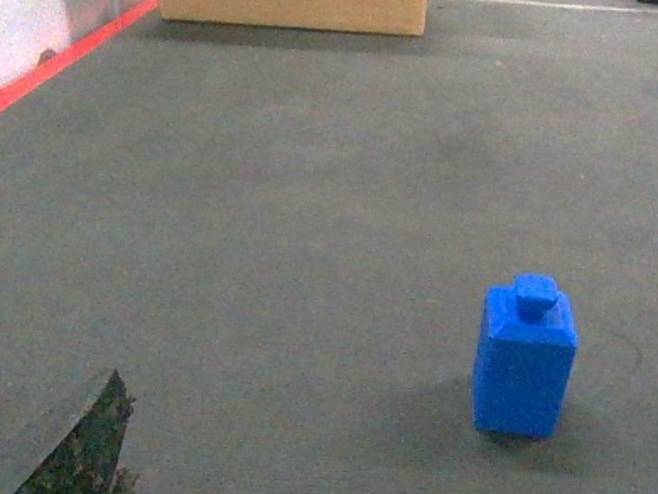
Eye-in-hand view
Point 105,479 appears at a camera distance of 0.093 m.
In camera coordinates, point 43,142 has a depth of 0.746 m.
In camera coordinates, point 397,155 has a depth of 0.726 m.
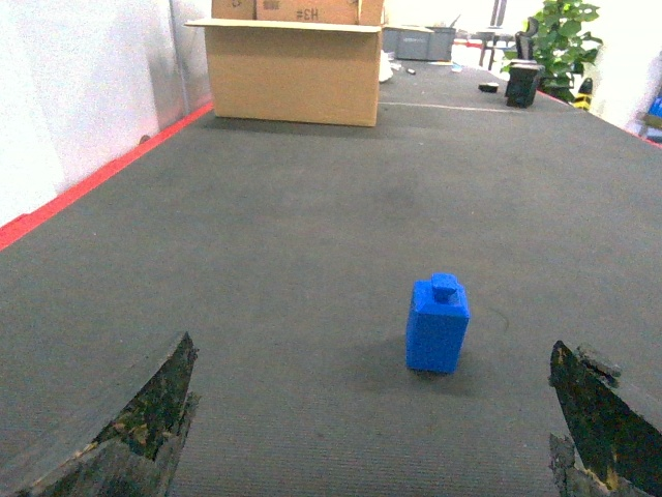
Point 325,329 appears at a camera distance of 0.432 m.
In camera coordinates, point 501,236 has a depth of 0.630 m.
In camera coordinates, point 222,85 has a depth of 1.138 m.
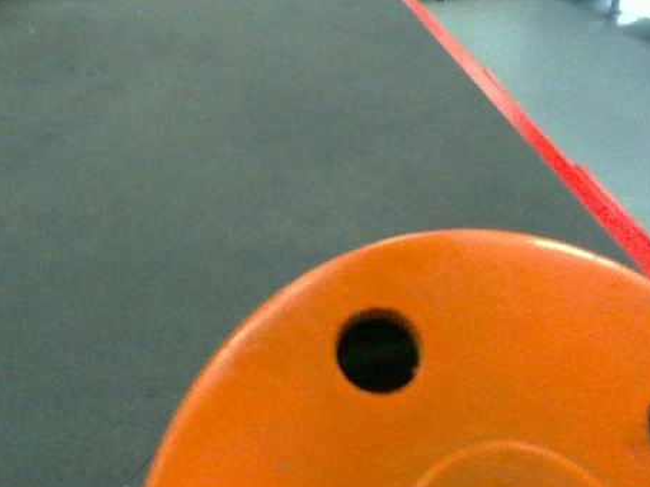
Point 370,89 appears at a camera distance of 0.775 m.
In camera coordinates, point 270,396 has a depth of 0.077 m.
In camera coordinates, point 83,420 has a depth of 0.360 m.
